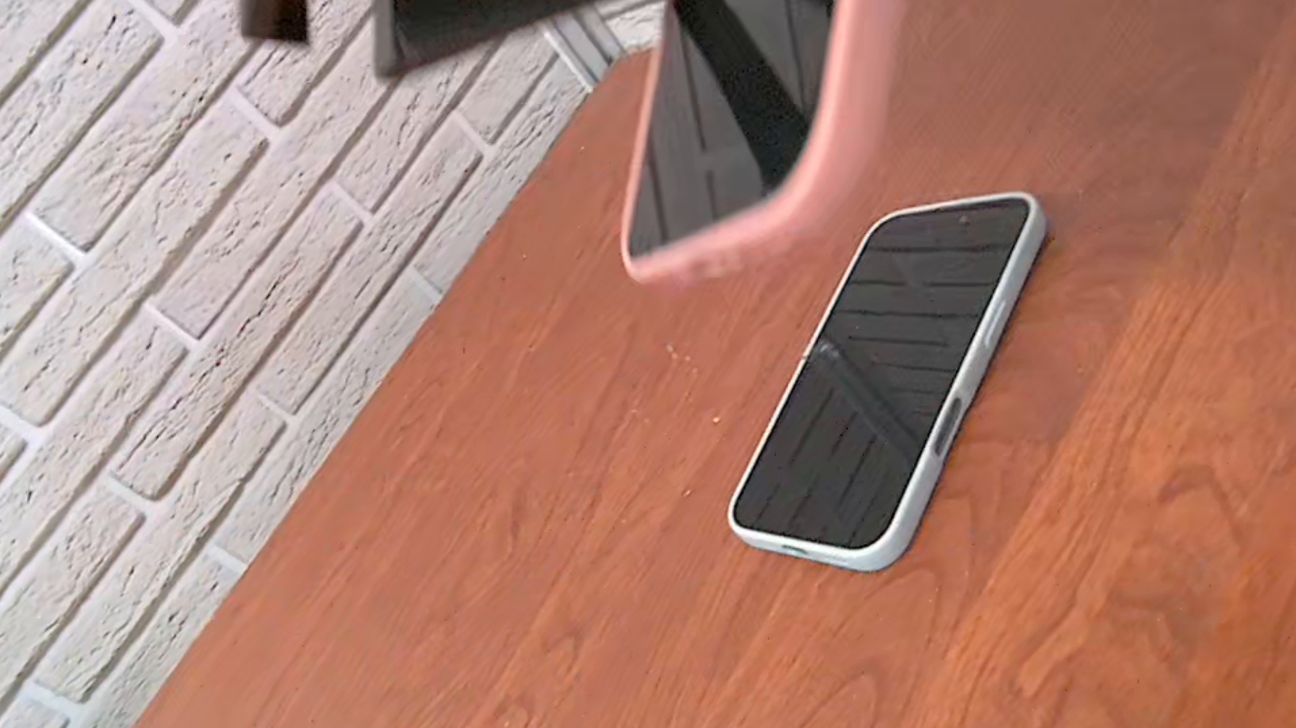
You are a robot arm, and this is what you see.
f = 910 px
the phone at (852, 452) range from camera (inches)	13.2
